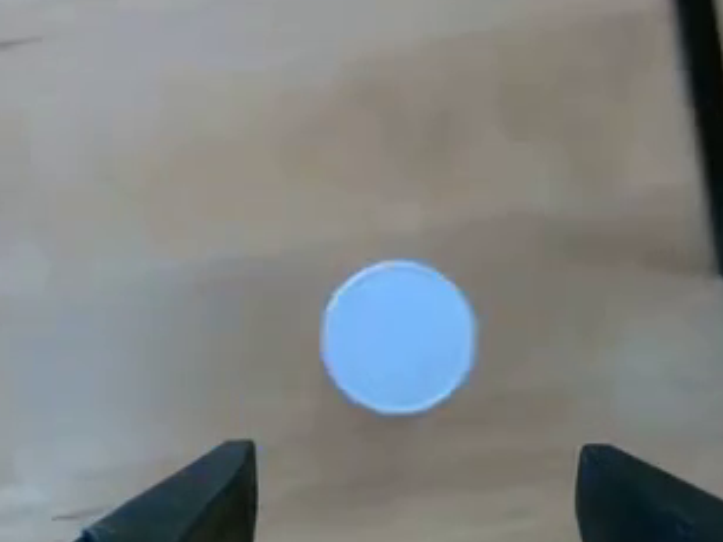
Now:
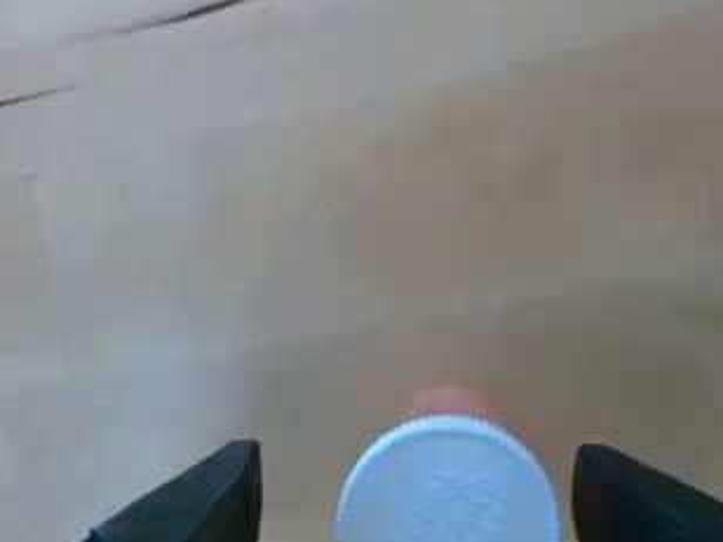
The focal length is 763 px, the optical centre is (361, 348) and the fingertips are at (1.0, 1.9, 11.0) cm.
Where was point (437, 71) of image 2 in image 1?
[362, 44]
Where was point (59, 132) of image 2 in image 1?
[46, 75]
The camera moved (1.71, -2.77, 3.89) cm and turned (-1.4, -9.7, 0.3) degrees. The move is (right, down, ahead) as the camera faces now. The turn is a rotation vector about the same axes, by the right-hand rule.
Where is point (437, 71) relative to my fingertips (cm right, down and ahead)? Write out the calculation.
In image 1: (362, 44)
Lens distortion: small
Without the rotation = (362, 44) rotated by (1.4, 9.7, -0.3) degrees = (491, 17)
Disparity in x = 491 - 437 = 54 px
Pixels from centre = 491 - 361 = 130 px
Depth = (focal length · move right - pixels from centre · move ahead) / disparity = (763 · 1.71 - 130 · 3.89) / 54 = (1304.73 - 505.7) / 54 = 799.03 / 54 = 14.8 cm
Right of the camera = (x - centre x) · depth / focal length = (437 - 361) · 14.8 / 763 = 1.5 cm
Down from the camera = (y - centre y) · depth / focal length = (71 - 348) · 14.8 / 763 = -5.4 cm
Offset = (right, down, depth) - fingertips = (1.5, -5.4, 14.8) - (1.0, 1.9, 11.0) = (0.5, -7.3, 3.8) cm
If I closed now, would that point be between the fingertips? no
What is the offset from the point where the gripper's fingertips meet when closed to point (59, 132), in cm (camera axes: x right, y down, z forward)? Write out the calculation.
In image 1: (46, 75)
Lens distortion: small
Without the rotation = (46, 75) rotated by (1.4, 9.7, -0.3) degrees = (185, 70)
Disparity in x = 185 - 59 = 126 px
Pixels from centre = 185 - 361 = -176 px
Depth = (focal length · move right - pixels from centre · move ahead) / disparity = (763 · 1.71 - (-176) · 3.89) / 126 = (1304.73 - (-684.64)) / 126 = 1989.37 / 126 = 15.8 cm
Right of the camera = (x - centre x) · depth / focal length = (59 - 361) · 15.8 / 763 = -6.3 cm
Down from the camera = (y - centre y) · depth / focal length = (132 - 348) · 15.8 / 763 = -4.5 cm
Offset = (right, down, depth) - fingertips = (-6.3, -4.5, 15.8) - (1.0, 1.9, 11.0) = (-7.3, -6.4, 4.8) cm
If I closed now, would that point be between the fingertips? no
